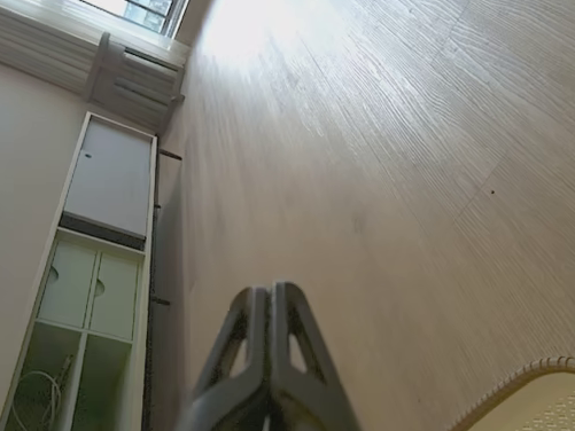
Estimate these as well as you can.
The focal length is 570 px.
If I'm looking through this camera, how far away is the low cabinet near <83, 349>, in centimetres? 159.7
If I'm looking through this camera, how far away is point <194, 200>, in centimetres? 231.6
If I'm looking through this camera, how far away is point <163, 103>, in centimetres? 351.0
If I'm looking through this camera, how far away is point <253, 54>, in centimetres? 214.0
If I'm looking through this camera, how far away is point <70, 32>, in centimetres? 334.2
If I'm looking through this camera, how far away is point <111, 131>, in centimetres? 259.7
